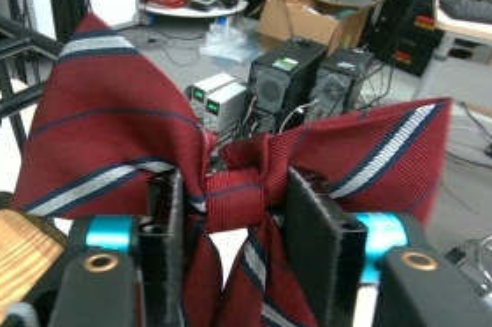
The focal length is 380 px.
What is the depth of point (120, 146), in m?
0.102
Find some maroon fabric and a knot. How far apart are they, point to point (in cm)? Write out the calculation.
Maroon fabric: at (116, 130), depth ~ 10.1 cm
Knot: at (234, 196), depth ~ 9.6 cm
Difference across the image ~ 3.5 cm
Depth difference = 10.1 - 9.6 = 0.5 cm
Total distance = sqrt(difference across the image**2 + depth difference**2) = sqrt(3.5**2 + 0.5**2) = 3.5 cm
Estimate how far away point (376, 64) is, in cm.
245.2
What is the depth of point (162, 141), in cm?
9.9
